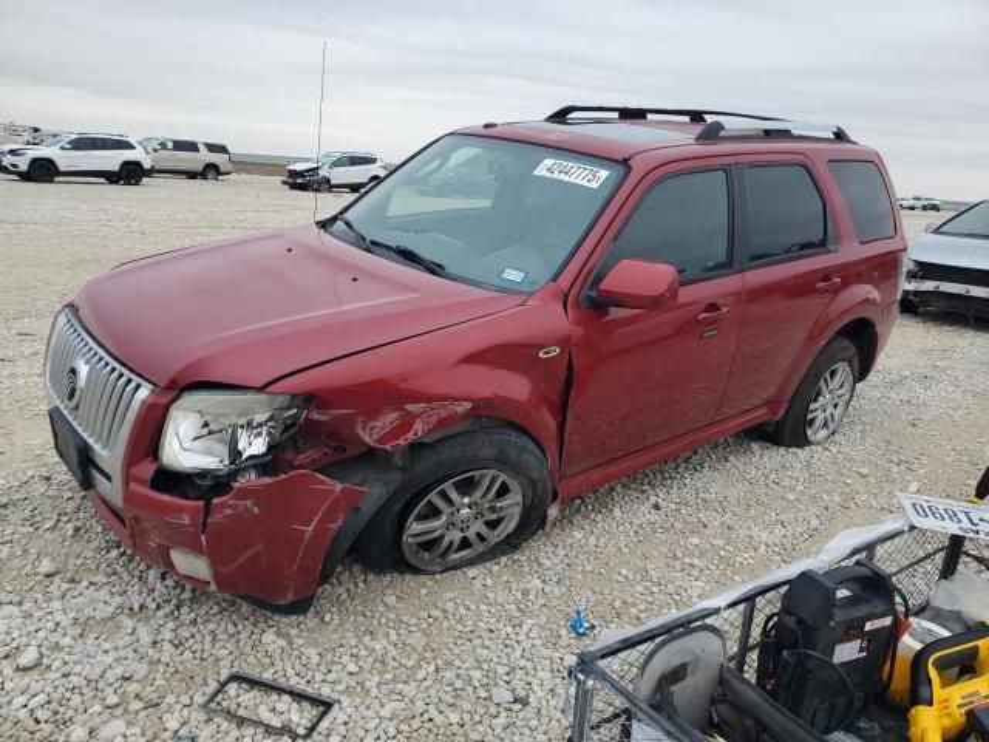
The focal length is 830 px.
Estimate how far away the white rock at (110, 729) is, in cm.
261.7
